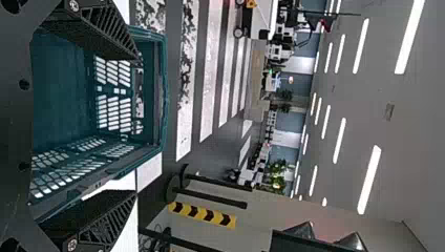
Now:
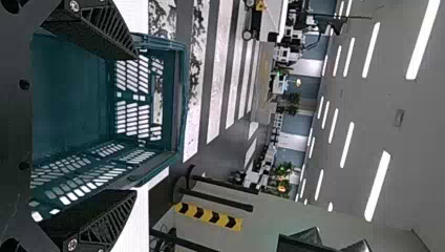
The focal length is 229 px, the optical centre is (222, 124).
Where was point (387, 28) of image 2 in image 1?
[376, 25]
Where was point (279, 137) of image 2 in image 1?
[273, 134]
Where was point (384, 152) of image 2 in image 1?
[375, 147]
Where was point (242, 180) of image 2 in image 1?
[237, 178]
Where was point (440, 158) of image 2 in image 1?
[428, 150]
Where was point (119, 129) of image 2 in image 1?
[100, 124]
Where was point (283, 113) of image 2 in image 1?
[277, 111]
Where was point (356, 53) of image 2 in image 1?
[346, 49]
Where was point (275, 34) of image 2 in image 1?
[266, 31]
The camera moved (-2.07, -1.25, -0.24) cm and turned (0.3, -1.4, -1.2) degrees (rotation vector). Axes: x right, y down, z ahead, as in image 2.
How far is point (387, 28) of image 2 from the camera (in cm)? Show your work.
Same point in image 1: (376, 25)
Lens distortion: small
With the camera's turn undone = (376, 25) rotated by (-0.3, 1.4, 1.2) degrees = (386, 28)
Shift in x = 386 − 387 = -1 px, too small to triangulate
Estimated depth ≈ 460.9 cm
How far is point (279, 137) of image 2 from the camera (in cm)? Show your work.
Same point in image 1: (273, 134)
Lens distortion: small
With the camera's turn undone = (273, 134) rotated by (-0.3, 1.4, 1.2) degrees = (279, 136)
Shift in y = 136 − 137 = -1 px, too small to triangulate
Estimated depth ≈ 1497.7 cm
